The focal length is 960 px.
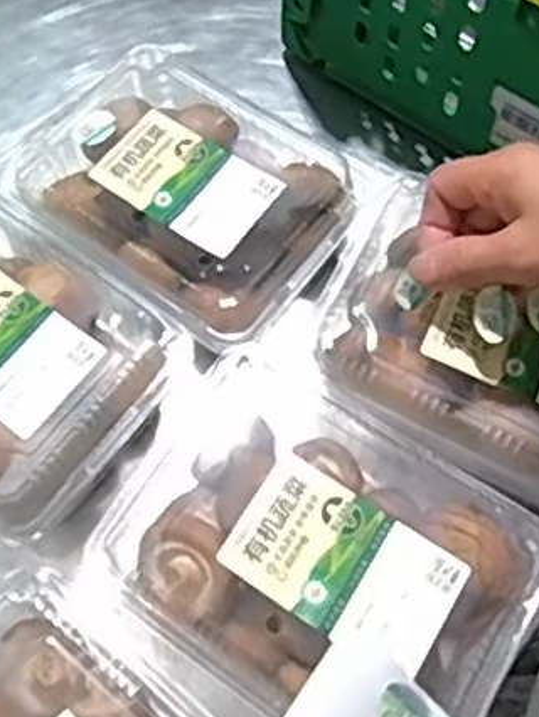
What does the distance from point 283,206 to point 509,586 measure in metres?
0.206

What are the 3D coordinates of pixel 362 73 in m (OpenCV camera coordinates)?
(0.057, -0.174, 0.574)

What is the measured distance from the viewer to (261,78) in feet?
1.978

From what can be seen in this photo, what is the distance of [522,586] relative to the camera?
42.8 cm

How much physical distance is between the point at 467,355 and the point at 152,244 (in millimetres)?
162

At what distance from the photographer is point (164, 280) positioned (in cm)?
47.8

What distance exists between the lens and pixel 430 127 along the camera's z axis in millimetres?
568

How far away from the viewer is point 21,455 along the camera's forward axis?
43.1 centimetres

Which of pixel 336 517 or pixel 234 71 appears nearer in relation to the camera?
pixel 336 517

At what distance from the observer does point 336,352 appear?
0.456m

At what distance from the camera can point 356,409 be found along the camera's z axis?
469 millimetres

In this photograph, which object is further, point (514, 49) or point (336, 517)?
point (514, 49)

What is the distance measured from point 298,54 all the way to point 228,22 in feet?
0.213

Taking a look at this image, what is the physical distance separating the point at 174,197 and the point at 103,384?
10.6cm

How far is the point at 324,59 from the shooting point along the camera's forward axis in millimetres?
589

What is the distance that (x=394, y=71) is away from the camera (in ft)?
1.820

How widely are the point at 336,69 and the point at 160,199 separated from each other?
0.568 feet

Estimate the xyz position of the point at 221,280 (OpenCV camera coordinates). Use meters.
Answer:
(-0.024, -0.039, 0.474)

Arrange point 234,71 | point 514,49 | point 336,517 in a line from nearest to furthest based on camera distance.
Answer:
1. point 336,517
2. point 514,49
3. point 234,71

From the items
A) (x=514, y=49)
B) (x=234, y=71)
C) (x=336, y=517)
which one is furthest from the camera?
(x=234, y=71)

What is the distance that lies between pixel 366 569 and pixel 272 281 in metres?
0.149

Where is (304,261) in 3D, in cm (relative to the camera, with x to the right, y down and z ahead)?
(1.8, -5.0, 49.4)
